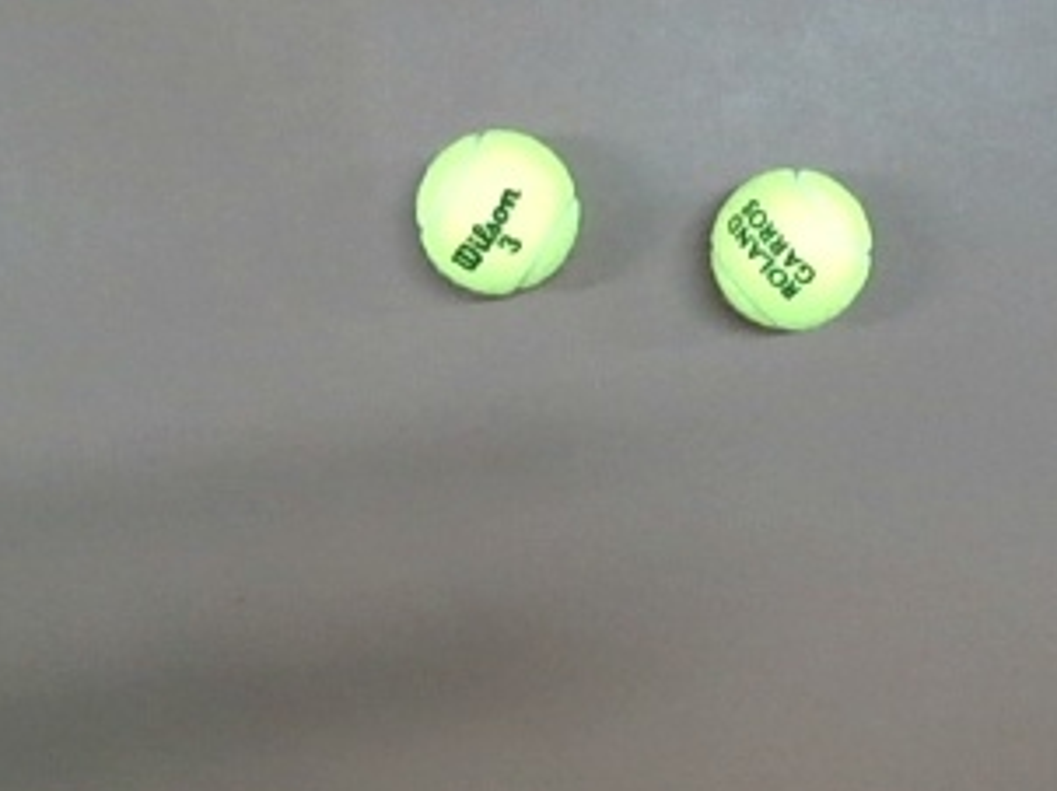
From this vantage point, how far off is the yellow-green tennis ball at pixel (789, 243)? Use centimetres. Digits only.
55.2

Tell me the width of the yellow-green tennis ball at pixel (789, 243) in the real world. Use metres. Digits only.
0.065

